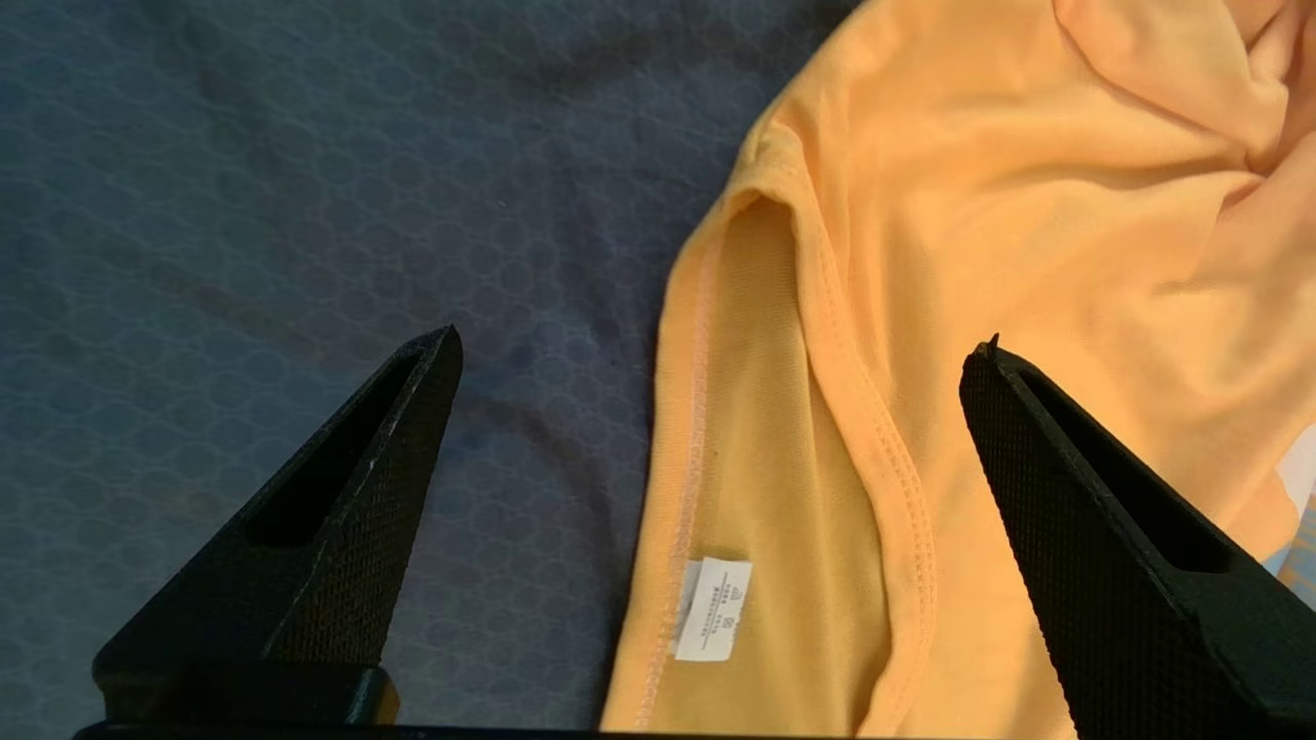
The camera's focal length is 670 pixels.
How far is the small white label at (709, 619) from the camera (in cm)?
15.0
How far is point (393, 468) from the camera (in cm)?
9.1
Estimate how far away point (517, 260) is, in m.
0.149
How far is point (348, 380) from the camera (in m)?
0.141
